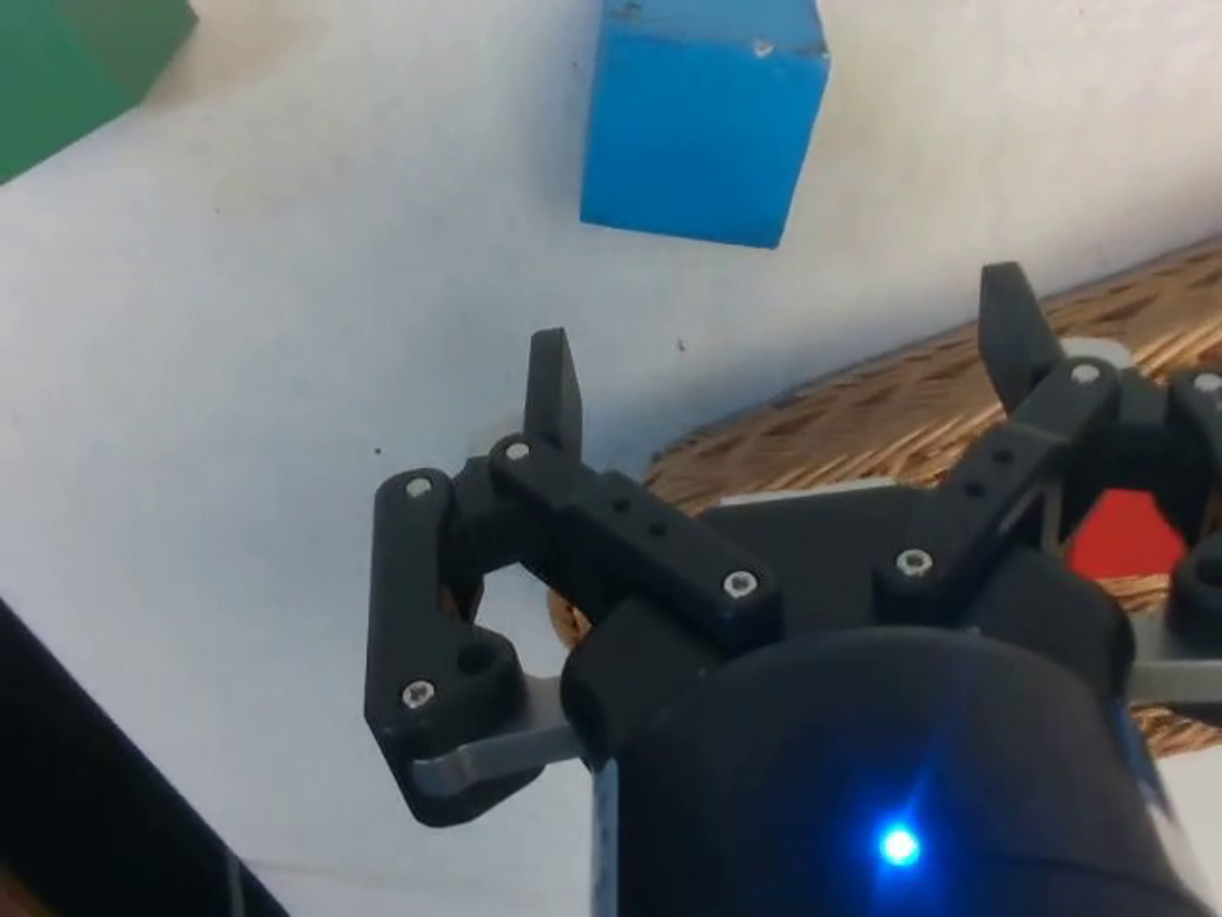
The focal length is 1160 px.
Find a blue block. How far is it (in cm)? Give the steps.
Location: (701, 121)
Endpoints: (590, 99), (811, 127)
Apparent span = √((811 − 590)² + (127 − 99)²) = 223 px
Actual span ≈ 5.0 cm
Depth = focal length × actual span / apparent span = 1160 × 5.0 / 223 = 26.0 cm
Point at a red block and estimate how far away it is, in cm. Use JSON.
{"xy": [1125, 535], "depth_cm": 32.7}
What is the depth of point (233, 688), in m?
0.504
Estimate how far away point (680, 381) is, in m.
0.379
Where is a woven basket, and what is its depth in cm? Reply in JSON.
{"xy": [860, 413], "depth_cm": 34.4}
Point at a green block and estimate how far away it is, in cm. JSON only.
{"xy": [77, 69], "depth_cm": 26.0}
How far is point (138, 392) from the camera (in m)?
0.389
